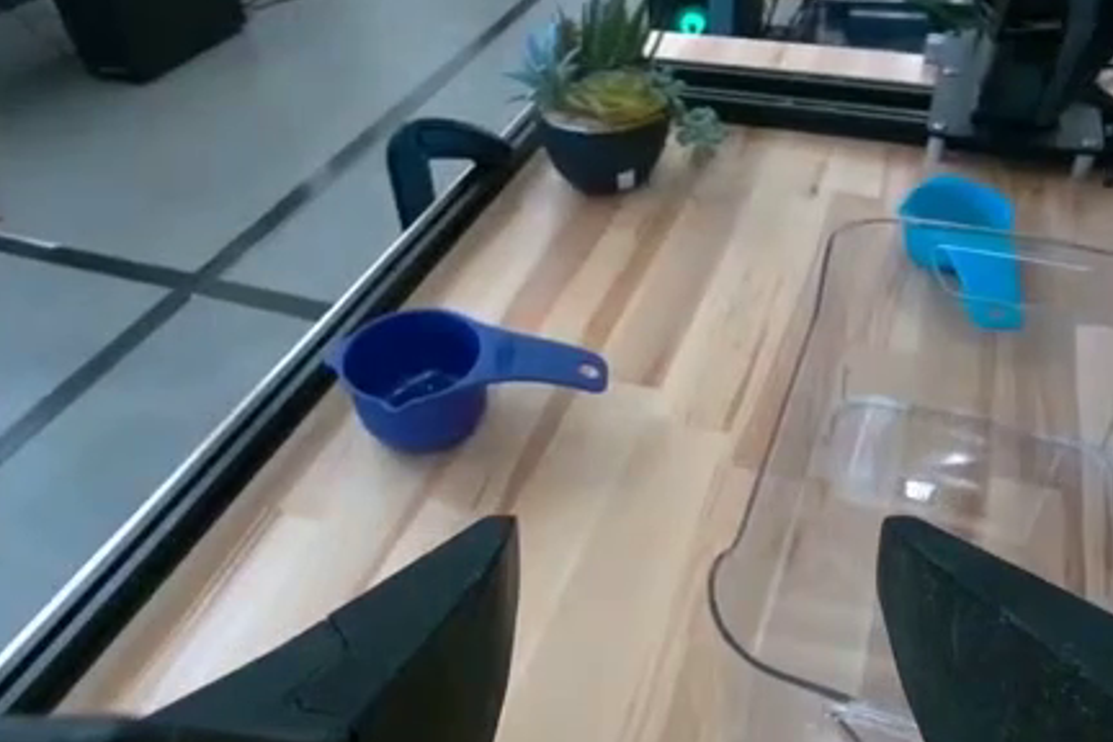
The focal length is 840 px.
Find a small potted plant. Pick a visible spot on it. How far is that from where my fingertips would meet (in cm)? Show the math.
Where the fingertips would meet: pixel (711, 557), depth ≈ 11.0 cm
Small potted plant: pixel (609, 104), depth ≈ 58.4 cm
Ahead = object depth − fingertip depth = 58.4 − 11.0 = 47.4 cm
Right of the fingertips ≈ -2.8 cm
Down from the fingertips ≈ -23.4 cm
Total distance = √(ahead² + right² + down²) = √(47.4² + (-2.8)² + (-23.4)²) = 52.9 cm
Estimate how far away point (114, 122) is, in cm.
289.1
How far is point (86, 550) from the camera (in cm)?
152.0
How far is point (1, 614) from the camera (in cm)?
142.5
